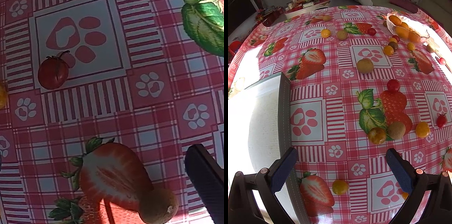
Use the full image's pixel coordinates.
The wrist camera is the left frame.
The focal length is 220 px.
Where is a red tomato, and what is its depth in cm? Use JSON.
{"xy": [53, 72], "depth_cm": 15.2}
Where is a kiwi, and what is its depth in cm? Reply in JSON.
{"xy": [158, 206], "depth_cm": 11.9}
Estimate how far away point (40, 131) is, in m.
0.165
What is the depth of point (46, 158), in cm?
16.1
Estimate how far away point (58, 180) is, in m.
0.156
